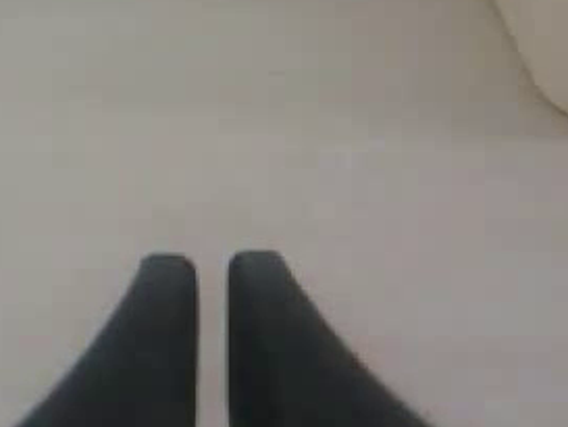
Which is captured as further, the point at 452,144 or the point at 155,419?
the point at 452,144

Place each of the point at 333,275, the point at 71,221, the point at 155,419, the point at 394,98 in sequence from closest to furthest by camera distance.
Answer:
the point at 155,419, the point at 333,275, the point at 71,221, the point at 394,98

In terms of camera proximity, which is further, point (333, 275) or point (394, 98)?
point (394, 98)

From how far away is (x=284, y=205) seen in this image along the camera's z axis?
16.95 inches

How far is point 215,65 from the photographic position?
52.6cm

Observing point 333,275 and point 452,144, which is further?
point 452,144

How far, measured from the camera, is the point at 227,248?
41.0 centimetres

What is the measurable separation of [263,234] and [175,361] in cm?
32.5

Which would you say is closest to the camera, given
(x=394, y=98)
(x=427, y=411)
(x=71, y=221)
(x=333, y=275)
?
(x=427, y=411)

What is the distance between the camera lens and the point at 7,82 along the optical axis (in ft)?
1.697

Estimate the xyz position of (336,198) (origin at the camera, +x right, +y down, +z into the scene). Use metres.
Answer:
(0.022, -0.006, 0.434)

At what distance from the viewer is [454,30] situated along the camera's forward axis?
549mm

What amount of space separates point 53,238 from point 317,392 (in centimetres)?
34.4

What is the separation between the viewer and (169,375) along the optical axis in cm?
8.9

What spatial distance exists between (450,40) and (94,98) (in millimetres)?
189

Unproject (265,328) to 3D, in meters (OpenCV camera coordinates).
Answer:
(-0.002, 0.011, 0.098)

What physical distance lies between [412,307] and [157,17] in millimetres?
263

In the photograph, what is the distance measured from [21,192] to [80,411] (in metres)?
0.374

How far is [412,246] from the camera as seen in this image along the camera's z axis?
0.409 meters

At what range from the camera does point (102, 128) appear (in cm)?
48.0

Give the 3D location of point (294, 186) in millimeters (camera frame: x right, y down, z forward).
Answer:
(4, -12, 441)

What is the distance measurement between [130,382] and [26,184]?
1.226 feet

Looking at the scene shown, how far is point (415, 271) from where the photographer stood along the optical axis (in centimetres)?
39.7
